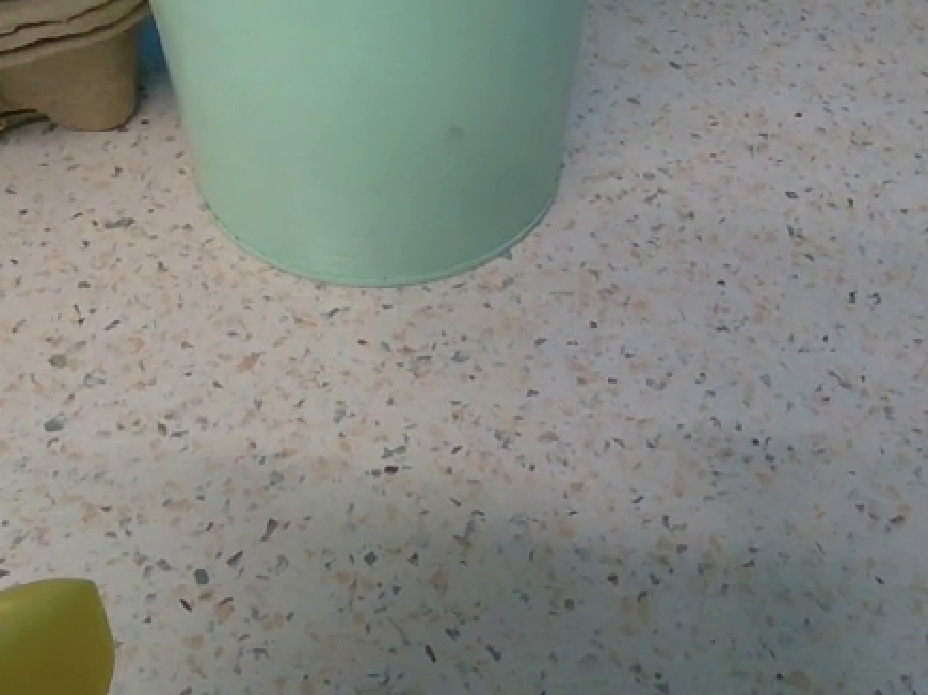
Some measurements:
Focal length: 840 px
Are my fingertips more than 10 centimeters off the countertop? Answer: No
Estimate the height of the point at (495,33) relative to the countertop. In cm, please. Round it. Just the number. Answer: 7
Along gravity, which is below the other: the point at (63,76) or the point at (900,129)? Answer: point at (900,129)
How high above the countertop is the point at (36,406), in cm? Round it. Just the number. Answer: 0
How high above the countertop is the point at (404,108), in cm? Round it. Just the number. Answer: 6
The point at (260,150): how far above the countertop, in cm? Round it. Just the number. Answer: 4
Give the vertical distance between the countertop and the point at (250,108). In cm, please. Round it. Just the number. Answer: 5
